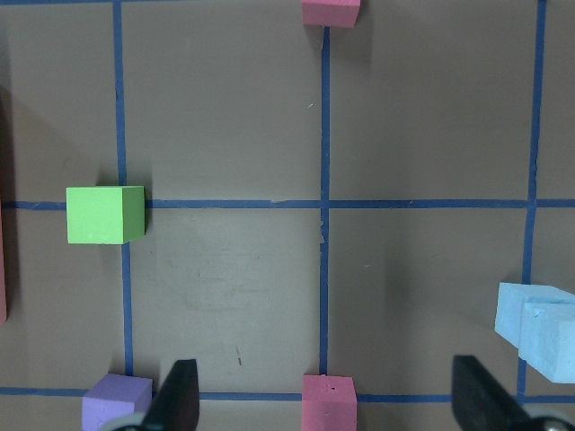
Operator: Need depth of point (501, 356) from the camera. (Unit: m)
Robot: 0.541 m
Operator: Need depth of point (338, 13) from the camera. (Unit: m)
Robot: 0.476 m
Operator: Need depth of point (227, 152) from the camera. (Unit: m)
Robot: 0.524 m
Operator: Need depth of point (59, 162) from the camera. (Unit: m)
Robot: 0.532 m
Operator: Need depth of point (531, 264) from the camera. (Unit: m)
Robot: 0.524 m
